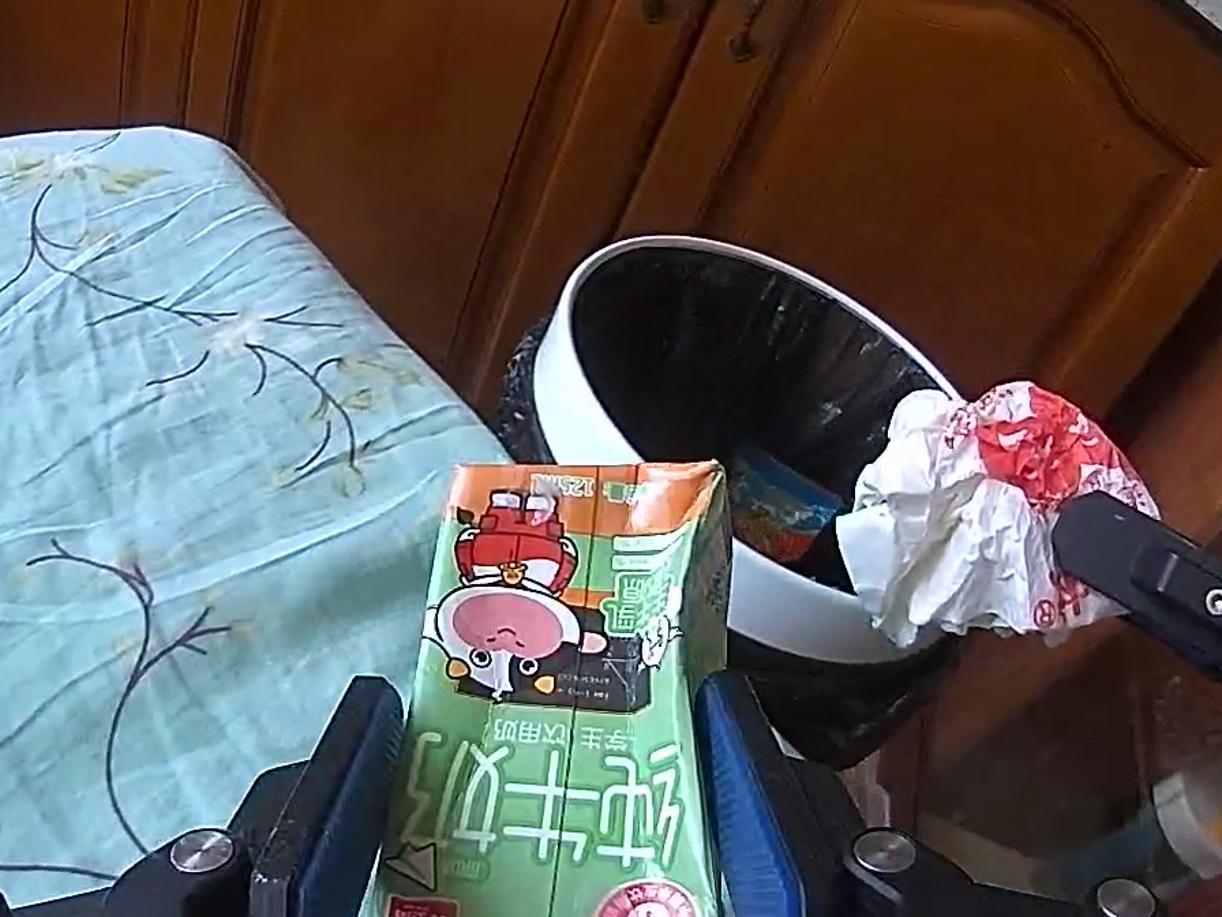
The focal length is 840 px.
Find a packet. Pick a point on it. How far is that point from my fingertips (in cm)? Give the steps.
Where the fingertips would meet: pixel (539, 699), depth ≈ 13.1 cm
Packet: pixel (547, 837), depth ≈ 10.1 cm
Forward = object depth − fingertip depth = 10.1 − 13.1 = -3.0 cm
Right of the fingertips ≈ 0.1 cm
Down from the fingertips ≈ 1.1 cm
Distance = √(forward² + right² + down²) = √((-3.0)² + 0.1² + 1.1²) = 3.2 cm
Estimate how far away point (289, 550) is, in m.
0.22
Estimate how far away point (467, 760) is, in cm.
11.0
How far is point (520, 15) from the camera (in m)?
0.58
